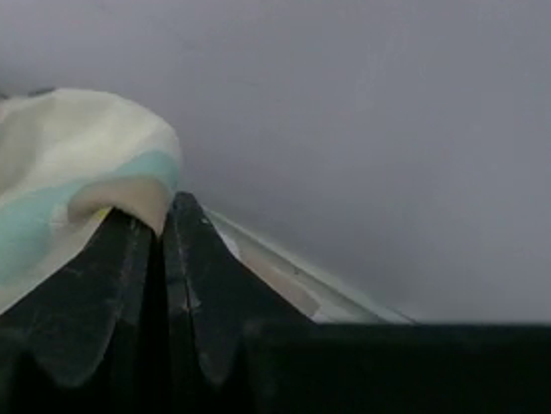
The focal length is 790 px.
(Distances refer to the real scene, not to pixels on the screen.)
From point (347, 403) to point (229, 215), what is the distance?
0.557 m

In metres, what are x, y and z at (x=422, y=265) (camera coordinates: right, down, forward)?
(0.086, 0.033, 0.496)

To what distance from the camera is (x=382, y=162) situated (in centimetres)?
42.9

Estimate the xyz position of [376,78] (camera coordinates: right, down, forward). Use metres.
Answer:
(0.047, -0.060, 0.374)

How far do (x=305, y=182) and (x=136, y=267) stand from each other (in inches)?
15.36

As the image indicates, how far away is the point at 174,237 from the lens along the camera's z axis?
0.378 feet

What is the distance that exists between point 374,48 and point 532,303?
0.190 meters

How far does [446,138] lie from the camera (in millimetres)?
382

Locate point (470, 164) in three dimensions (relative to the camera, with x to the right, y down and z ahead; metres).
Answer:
(0.091, -0.021, 0.391)

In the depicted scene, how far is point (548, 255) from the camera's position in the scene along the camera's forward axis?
0.419 metres

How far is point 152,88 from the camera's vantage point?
0.497 meters

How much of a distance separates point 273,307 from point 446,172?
12.85 inches

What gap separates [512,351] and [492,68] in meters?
0.310

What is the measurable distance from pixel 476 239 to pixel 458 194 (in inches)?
1.46

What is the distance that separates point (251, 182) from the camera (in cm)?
53.1

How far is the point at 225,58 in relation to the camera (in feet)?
1.394

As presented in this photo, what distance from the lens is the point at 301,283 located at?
579mm

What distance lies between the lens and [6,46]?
1.849ft
